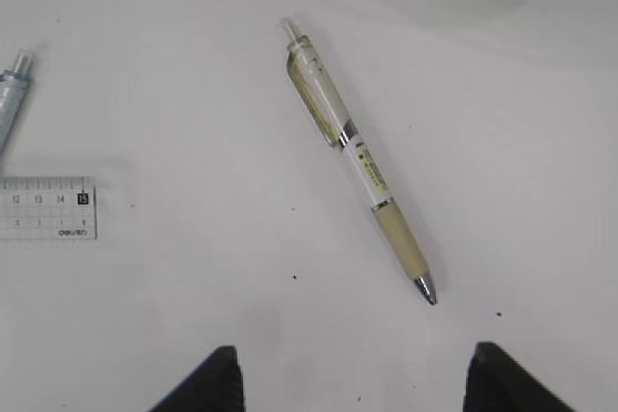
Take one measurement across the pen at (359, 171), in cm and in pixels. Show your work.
Real size ≈ 14.6 cm
Endpoints: (282, 25), (429, 302)
Size in pixels = √((429 - 282)² + (302 - 25)²) = 314 px
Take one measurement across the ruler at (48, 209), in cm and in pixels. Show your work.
Real size ≈ 2.8 cm
Endpoints: (48, 178), (48, 239)
Size in pixels = 239 - 178 = 61 px
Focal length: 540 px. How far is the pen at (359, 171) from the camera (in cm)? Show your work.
Depth = focal length × real size / size in pixels = 540 × 14.6 / 314 = 25.1 cm
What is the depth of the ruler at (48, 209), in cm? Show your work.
Depth = focal length × real size / size in pixels = 540 × 2.8 / 61 = 24.8 cm
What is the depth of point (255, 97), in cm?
25.8
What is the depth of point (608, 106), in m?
0.260
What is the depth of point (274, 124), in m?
0.259
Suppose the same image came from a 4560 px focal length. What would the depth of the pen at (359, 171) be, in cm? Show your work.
Depth = focal length × real size / size in pixels = 4560 × 14.6 / 314 = 212.0 cm
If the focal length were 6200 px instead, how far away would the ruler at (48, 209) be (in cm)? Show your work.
Depth = focal length × real size / size in pixels = 6200 × 2.8 / 61 = 284.6 cm
